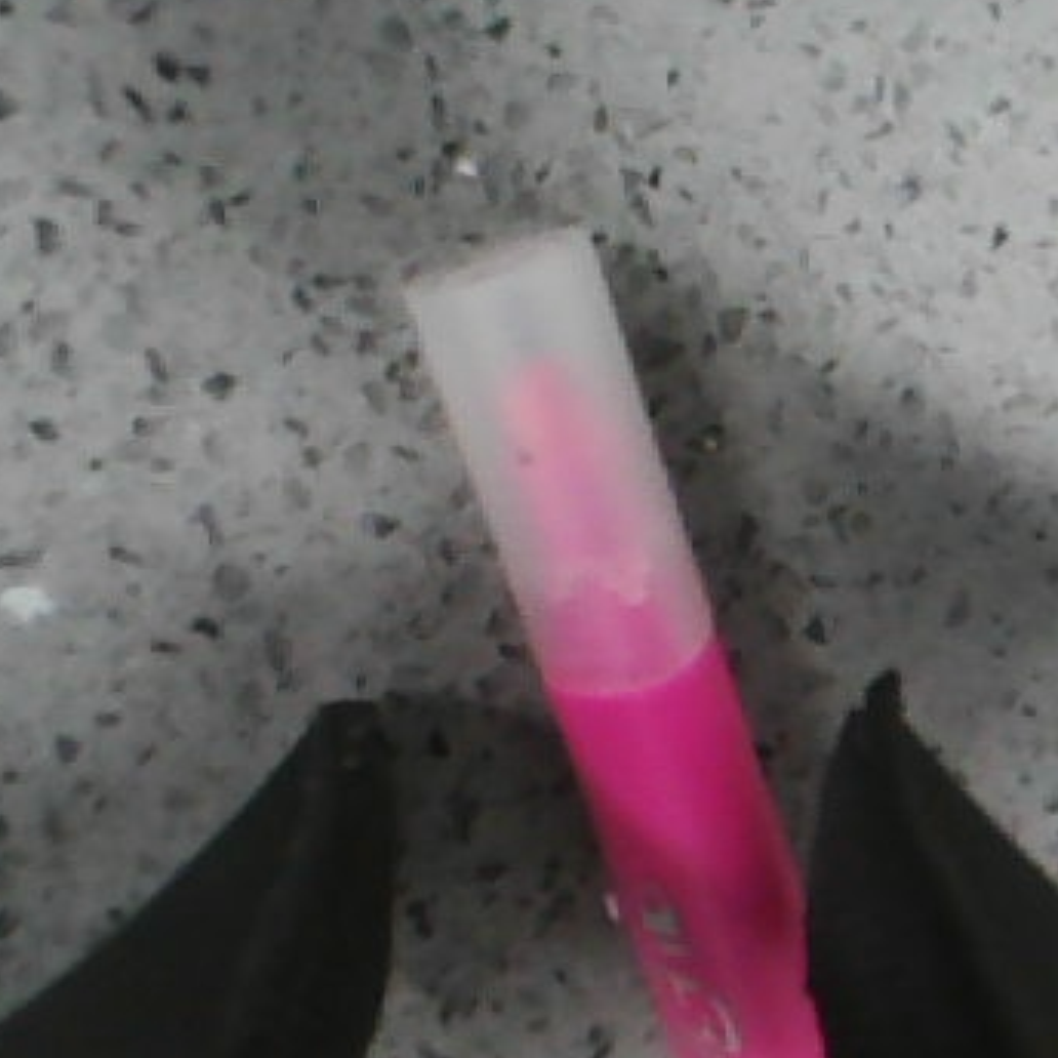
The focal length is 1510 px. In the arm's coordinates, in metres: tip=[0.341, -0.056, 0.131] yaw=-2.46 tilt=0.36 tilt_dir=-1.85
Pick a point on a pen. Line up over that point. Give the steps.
Pen: at (635, 770)
Going straight down, the gripper lands at: (587, 778)
Gap right in the image ~ 0.003 m
Gap up in the image ~ 0.001 m
Image right, in the arm's axes = (cos(yaw), sin(yaw)) = (cos(-2.46), sin(-2.46)) = (-0.777, -0.630)
Image up, in the arm's axes = (-sin(yaw), cos(yaw)) = (0.630, -0.777)
Move = gap right * image right + gap up * image up = 0.003 * (-0.777, -0.630) + 0.001 * (0.630, -0.777) = (-0.002, -0.003) m
New position = tip + move = (0.341, -0.056) + (-0.002, -0.003) = (0.339, -0.059) m
Distance to move = sqrt((-0.002)**2 + (-0.003)**2) = 0.004 m
Already lined up (within 0.02 m)? 0.004 < 0.02, so yes
